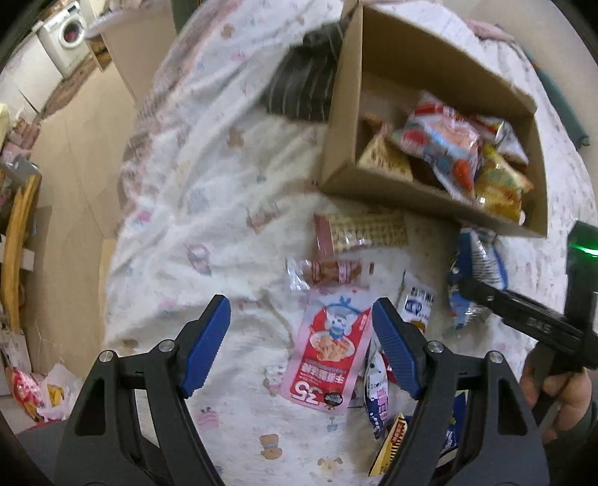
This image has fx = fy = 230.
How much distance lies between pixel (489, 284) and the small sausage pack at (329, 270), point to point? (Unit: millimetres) 152
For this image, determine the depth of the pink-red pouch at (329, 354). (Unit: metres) 0.170
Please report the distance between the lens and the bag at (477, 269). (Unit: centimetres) 16.3
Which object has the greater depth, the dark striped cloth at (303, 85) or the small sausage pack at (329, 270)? dark striped cloth
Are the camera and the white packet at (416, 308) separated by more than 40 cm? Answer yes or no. no
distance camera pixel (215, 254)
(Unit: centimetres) 18.8
